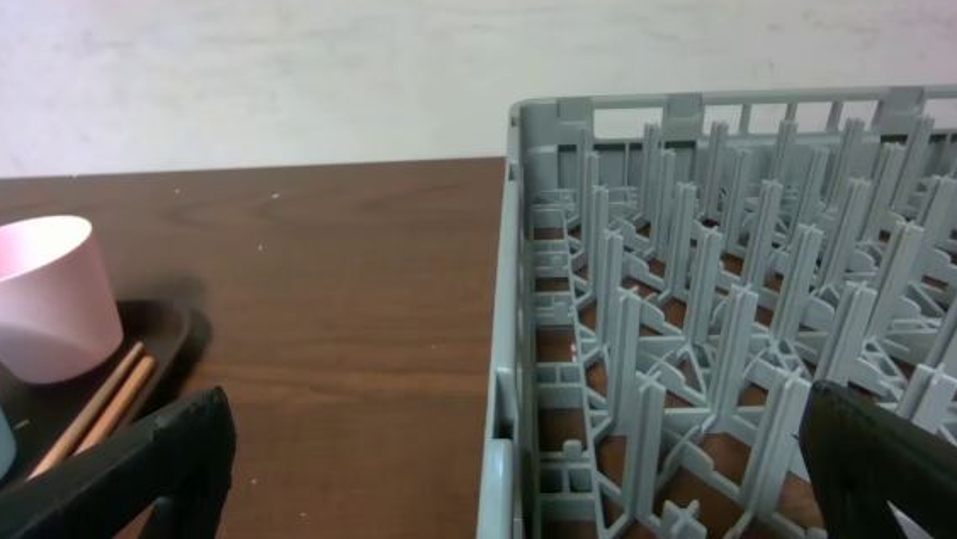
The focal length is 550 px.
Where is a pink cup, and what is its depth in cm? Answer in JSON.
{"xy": [53, 329], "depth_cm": 31.7}
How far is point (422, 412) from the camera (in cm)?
31.4
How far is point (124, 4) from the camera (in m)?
0.538
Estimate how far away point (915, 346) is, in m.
0.322
